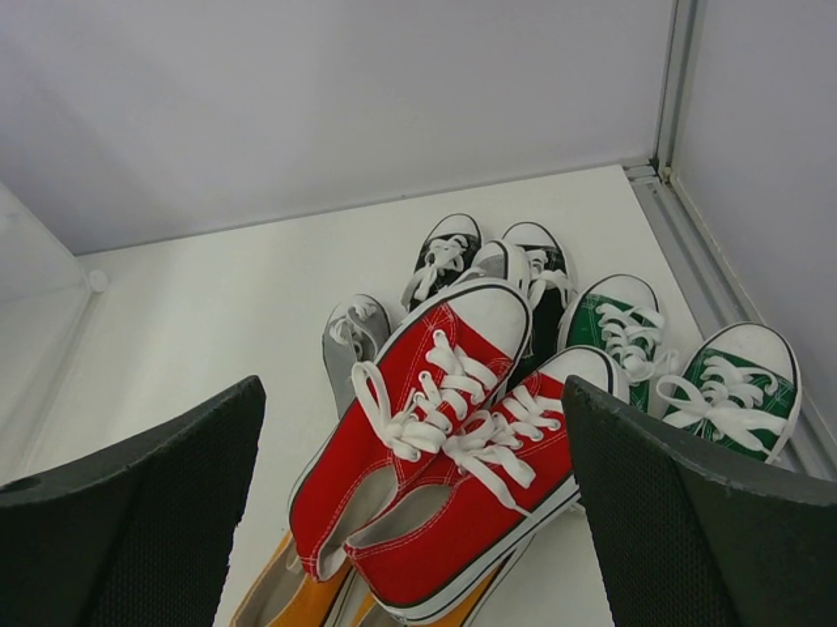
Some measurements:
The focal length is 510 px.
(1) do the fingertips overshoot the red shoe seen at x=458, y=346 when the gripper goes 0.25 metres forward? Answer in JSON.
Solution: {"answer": true}
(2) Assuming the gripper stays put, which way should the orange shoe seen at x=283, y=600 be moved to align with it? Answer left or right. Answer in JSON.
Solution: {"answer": "right"}
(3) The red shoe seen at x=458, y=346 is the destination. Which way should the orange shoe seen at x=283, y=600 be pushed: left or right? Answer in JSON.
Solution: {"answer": "right"}
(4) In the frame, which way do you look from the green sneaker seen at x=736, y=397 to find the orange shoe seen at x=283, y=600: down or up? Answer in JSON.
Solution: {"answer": "down"}
